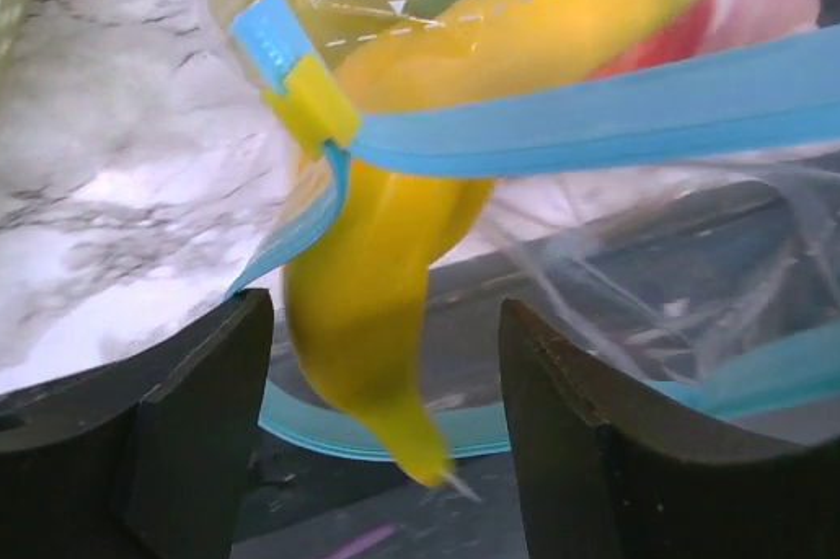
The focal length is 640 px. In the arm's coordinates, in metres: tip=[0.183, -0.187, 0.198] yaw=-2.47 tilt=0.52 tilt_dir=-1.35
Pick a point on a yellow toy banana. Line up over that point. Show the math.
Yellow toy banana: pixel (372, 276)
Going straight down, the gripper lands at: (376, 305)
Offset right in the picture ≈ 0.000 m
Offset up in the picture ≈ 0.008 m
Picture right, in the arm's axes = (cos(yaw), sin(yaw)) = (cos(-2.47), sin(-2.47)) = (-0.783, -0.622)
Picture up, in the arm's axes = (-sin(yaw), cos(yaw)) = (0.622, -0.783)
Move = offset right * picture right + offset up * picture up = 0.000 * (-0.783, -0.622) + 0.008 * (0.622, -0.783) = (0.005, -0.006) m
Target = tip + move = (0.183, -0.187) + (0.005, -0.006) = (0.188, -0.193) m
Length of the move = sqrt(0.005^2 + (-0.006)^2) = 0.008 m
Lined up already (within 0.02 m)? 0.008 < 0.02, so yes
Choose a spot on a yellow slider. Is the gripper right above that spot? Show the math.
Yellow slider: pixel (309, 103)
Going straight down, the gripper lands at: (376, 305)
Offset right in the picture ≈ -0.014 m
Offset up in the picture ≈ 0.050 m
Picture right, in the arm's axes = (cos(yaw), sin(yaw)) = (cos(-2.47), sin(-2.47)) = (-0.783, -0.622)
Picture up, in the arm's axes = (-sin(yaw), cos(yaw)) = (0.622, -0.783)
Move = offset right * picture right + offset up * picture up = -0.014 * (-0.783, -0.622) + 0.050 * (0.622, -0.783) = (0.042, -0.030) m
Target = tip + move = (0.183, -0.187) + (0.042, -0.030) = (0.225, -0.217) m
Length of the move = sqrt(0.042^2 + (-0.030)^2) = 0.052 m
Lined up (within 0.02 m)? 0.052 >= 0.02, so no
